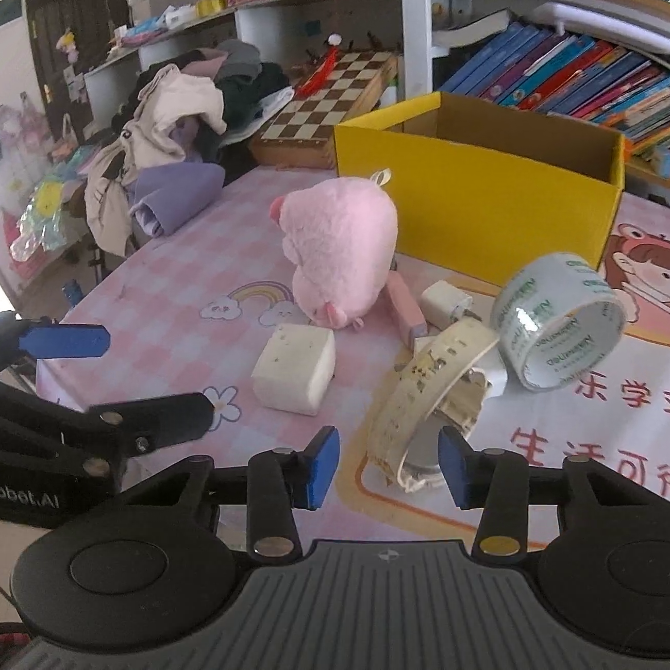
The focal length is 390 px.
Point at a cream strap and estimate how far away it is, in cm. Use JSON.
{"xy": [440, 380], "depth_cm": 15.7}
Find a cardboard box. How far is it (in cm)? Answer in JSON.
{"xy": [491, 189], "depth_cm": 26.1}
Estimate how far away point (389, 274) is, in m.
0.294
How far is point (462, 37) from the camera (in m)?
0.456
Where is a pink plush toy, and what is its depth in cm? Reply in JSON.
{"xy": [337, 224], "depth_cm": 23.3}
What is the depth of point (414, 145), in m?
0.269
